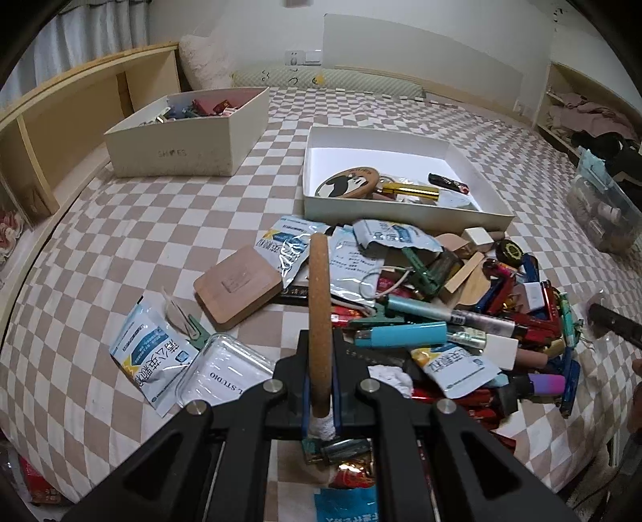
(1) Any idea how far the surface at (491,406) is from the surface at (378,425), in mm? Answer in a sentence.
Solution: The distance from the surface at (491,406) to the surface at (378,425) is 185 millimetres.
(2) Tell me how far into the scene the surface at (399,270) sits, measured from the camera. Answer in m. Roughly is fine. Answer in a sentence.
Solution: The depth of the surface at (399,270) is 0.24 metres.
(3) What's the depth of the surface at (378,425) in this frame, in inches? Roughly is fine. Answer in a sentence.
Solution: The camera sees the surface at (378,425) at a depth of 2 inches.
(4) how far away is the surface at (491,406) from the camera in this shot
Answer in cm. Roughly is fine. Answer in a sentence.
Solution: The surface at (491,406) appears at a camera distance of 16 centimetres.
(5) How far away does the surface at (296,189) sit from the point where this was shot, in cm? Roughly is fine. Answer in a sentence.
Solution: In this image, the depth of the surface at (296,189) is roughly 37 centimetres.
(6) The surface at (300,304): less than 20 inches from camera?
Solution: yes
